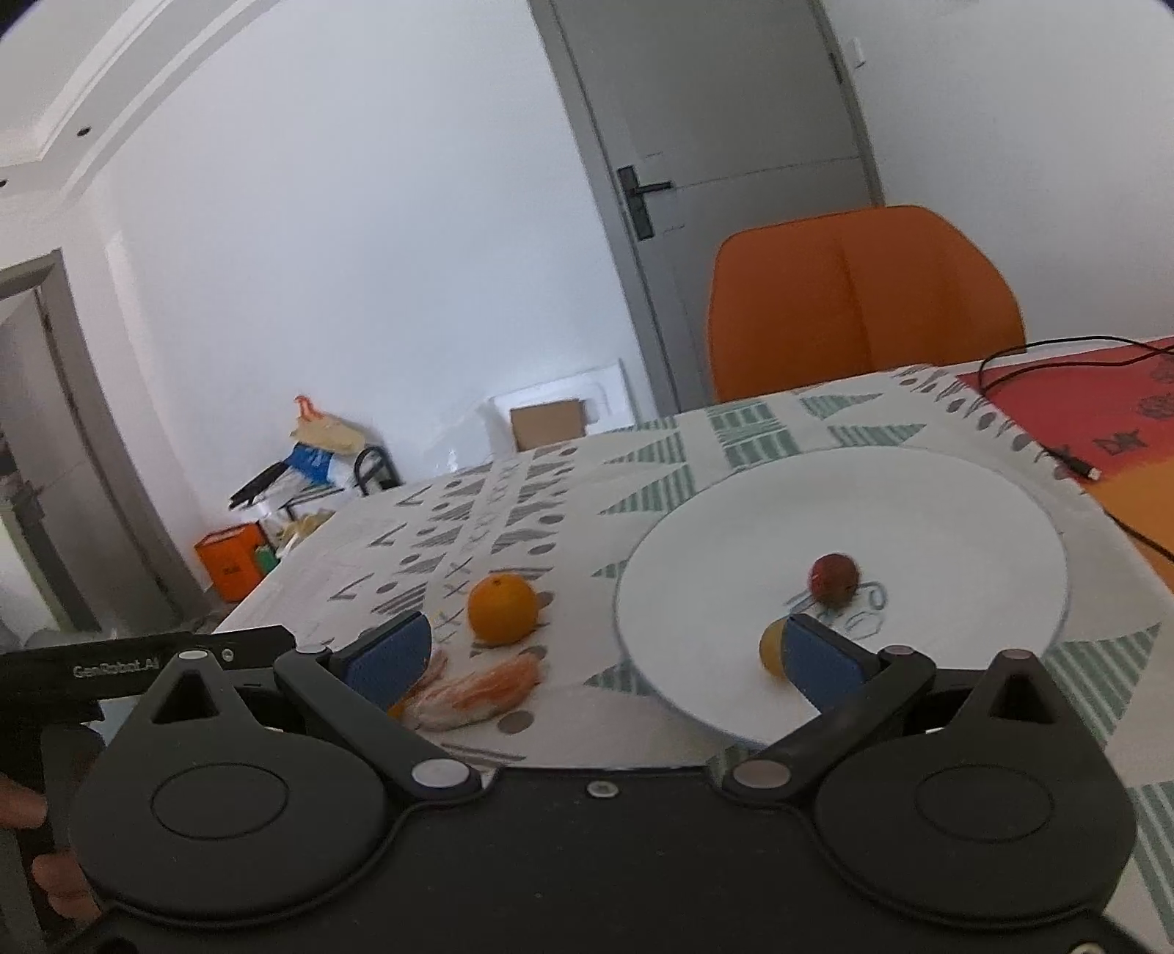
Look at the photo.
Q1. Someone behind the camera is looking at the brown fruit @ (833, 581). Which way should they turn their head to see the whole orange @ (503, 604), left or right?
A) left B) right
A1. A

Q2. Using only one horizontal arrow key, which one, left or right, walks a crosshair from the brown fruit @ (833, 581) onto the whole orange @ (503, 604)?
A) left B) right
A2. A

